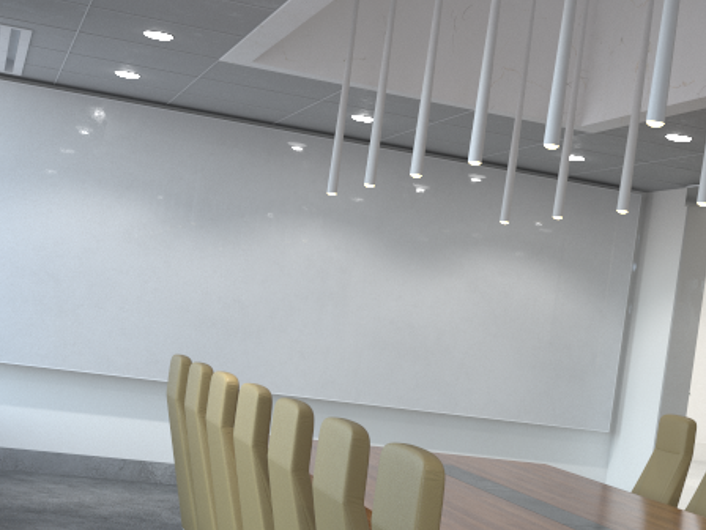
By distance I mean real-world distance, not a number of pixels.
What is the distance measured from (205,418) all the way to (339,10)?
3889 mm

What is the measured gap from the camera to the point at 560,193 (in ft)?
30.9

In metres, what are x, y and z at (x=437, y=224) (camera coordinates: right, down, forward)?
(0.83, -0.39, 13.74)

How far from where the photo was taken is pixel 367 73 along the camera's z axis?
10.5 m

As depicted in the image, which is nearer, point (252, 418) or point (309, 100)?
point (252, 418)

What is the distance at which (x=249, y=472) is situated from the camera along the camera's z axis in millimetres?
6231

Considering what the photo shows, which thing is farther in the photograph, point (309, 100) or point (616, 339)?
point (616, 339)

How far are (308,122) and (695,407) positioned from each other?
14.6ft

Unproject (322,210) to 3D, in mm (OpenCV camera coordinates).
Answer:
(-285, -509, 13448)

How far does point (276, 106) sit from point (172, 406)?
171 inches

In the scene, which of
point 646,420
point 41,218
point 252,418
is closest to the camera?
point 252,418

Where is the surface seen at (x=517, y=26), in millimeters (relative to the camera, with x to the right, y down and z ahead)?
(1259, -1809, 10769)

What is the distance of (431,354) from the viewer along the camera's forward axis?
45.0 feet

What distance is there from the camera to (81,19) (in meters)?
9.67

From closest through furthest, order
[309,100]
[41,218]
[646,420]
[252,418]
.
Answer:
[252,418] → [309,100] → [41,218] → [646,420]

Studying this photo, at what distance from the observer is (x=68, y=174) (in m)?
12.9

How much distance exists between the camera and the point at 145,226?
42.7 ft

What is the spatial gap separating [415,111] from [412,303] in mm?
2749

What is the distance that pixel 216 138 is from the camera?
13196 mm

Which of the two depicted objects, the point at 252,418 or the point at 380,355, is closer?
the point at 252,418

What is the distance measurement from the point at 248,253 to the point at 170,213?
0.79 metres

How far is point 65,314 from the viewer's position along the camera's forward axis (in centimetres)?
1284

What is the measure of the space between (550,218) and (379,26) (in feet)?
13.8
